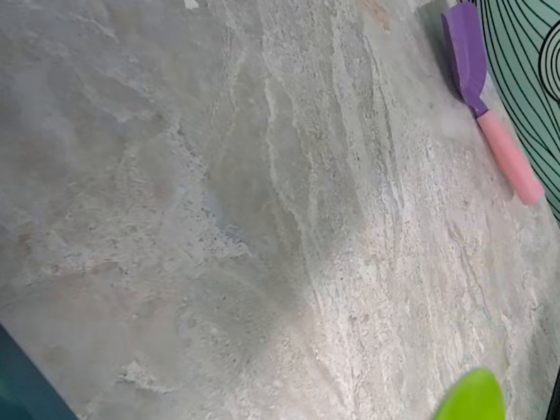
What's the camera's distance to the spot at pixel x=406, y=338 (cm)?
32.2 centimeters

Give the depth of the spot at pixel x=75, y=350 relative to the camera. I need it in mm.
216 millimeters

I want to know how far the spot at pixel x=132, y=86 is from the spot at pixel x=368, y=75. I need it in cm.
18.2 centimeters

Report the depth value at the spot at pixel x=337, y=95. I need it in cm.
33.9 centimeters

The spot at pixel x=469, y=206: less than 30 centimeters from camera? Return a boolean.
False

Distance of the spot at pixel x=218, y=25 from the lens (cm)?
29.2 centimeters

